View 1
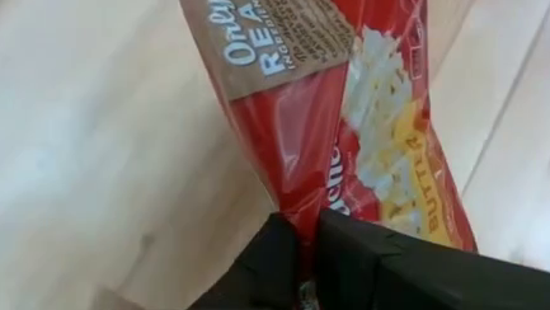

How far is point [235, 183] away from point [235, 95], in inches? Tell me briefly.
4.2 inches or so.
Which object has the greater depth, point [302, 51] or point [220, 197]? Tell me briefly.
Point [220, 197] is more distant.
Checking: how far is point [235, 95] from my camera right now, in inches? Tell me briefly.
4.1 inches or so.
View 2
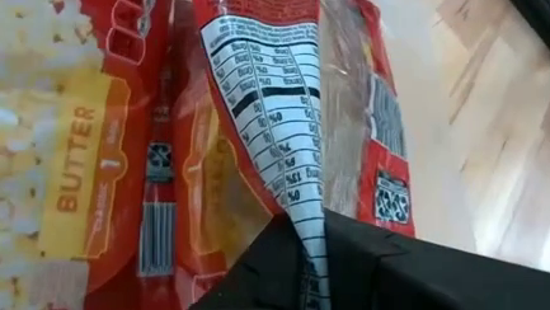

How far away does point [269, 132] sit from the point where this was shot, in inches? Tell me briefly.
Looks like 3.8 inches.
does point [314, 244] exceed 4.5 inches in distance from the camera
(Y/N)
N.
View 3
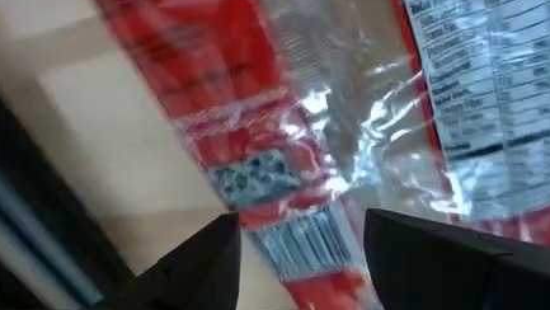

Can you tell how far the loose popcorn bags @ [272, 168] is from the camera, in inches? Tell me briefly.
Depth: 7.0 inches.
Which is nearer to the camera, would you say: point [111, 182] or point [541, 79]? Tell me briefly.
Looks like point [541, 79].
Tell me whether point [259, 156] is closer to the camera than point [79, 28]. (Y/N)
N.
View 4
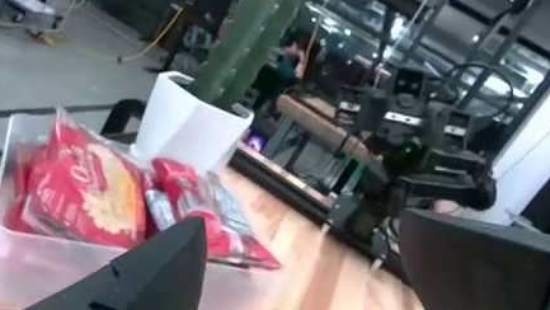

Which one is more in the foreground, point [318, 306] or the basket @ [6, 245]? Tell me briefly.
The basket @ [6, 245] is nearer the lens.
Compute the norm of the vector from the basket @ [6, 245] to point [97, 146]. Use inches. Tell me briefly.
I'd say 5.6 inches.
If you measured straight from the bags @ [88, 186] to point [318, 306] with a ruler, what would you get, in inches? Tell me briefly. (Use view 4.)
They're about 12.5 inches apart.
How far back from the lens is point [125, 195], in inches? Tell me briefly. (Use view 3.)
Depth: 8.1 inches.
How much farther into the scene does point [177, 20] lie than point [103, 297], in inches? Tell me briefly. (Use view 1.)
Around 1.1 inches deeper.
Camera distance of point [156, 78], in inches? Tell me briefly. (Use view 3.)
It's about 6.1 inches away.
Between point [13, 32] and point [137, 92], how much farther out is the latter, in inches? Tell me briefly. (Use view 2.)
Just about 0.8 inches.
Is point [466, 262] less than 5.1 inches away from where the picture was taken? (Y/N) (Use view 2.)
Y.
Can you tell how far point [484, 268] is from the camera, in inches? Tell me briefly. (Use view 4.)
2.8 inches from the camera.
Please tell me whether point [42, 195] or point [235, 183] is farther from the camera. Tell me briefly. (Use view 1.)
Point [235, 183] is farther.
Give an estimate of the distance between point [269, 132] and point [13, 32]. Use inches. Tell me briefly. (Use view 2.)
Roughly 3.6 inches in a straight line.
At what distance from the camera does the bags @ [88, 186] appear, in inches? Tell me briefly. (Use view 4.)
12.9 inches or so.
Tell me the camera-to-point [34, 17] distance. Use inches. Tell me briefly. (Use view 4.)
I'd say 125.0 inches.
